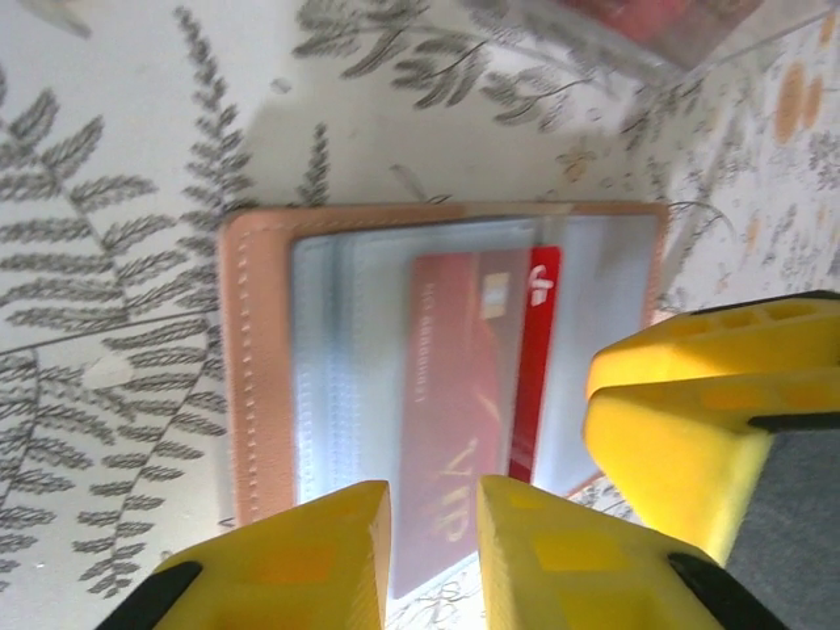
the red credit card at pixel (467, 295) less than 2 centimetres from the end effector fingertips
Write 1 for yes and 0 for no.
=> 0
